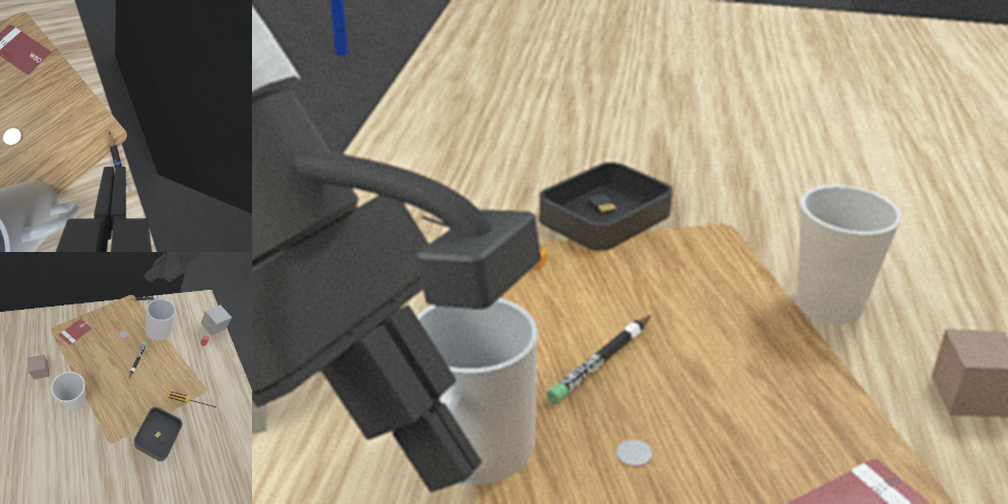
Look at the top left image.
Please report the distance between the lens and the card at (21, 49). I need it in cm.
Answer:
About 22.2 cm from the camera.
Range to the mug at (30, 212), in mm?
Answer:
Looks like 125 mm.
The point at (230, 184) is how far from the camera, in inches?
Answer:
Its depth is about 15.4 in.
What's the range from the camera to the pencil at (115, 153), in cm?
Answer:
Depth: 19.1 cm.
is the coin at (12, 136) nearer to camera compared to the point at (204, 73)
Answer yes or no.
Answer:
Yes.
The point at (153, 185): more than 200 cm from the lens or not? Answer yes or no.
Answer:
No.
